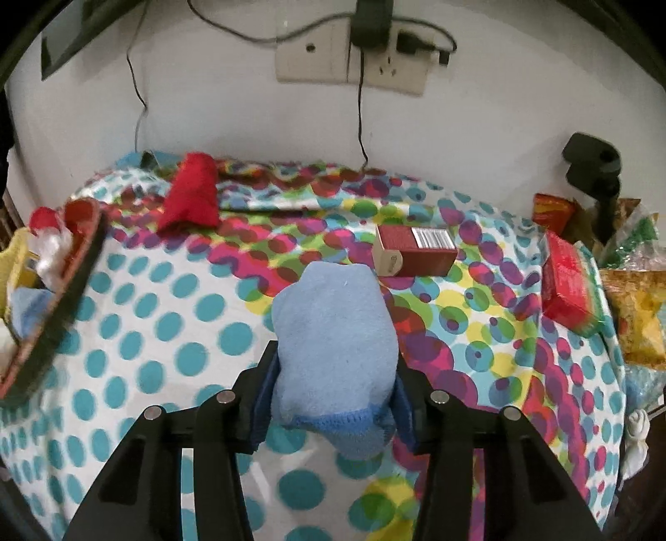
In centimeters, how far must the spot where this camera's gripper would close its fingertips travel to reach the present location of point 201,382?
8.5

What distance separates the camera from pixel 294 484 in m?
0.101

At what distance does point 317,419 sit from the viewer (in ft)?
0.256

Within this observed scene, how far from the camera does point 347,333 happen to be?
95mm

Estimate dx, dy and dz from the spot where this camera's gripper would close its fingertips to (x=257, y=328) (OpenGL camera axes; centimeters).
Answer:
(-5.0, 0.7, -3.2)

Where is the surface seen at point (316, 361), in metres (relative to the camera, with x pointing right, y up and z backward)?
(-0.006, -0.029, -0.090)

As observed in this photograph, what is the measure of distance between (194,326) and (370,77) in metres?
0.291

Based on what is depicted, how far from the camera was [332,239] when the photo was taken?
0.720 ft

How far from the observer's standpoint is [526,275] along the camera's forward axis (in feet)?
0.657

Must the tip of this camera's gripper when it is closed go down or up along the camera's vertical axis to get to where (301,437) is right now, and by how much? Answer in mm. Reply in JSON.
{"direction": "down", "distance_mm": 46}

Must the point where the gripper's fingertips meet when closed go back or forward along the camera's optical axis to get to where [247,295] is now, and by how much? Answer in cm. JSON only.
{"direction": "forward", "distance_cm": 4.8}

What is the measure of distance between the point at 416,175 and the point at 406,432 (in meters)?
0.298

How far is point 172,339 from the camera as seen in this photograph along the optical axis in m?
0.150

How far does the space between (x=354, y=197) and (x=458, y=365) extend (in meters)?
0.186

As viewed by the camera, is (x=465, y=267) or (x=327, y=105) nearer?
(x=465, y=267)

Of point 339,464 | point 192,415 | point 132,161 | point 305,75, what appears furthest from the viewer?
point 132,161

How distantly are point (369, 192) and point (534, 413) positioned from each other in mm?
265

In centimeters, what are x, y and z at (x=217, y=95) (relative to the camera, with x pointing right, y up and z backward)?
(-15.5, 25.2, -25.2)

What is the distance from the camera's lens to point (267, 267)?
0.640 ft

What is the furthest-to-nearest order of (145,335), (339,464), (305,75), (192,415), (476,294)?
(305,75), (476,294), (145,335), (339,464), (192,415)

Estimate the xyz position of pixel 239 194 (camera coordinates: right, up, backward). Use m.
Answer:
(-0.098, 0.093, -0.247)

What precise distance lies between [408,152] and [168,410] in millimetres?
339

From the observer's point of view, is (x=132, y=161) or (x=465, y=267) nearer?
(x=465, y=267)

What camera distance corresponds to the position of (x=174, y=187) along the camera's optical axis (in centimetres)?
20.1

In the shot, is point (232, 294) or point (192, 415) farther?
point (232, 294)

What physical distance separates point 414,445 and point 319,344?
0.165ft

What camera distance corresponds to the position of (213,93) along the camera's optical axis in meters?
0.249
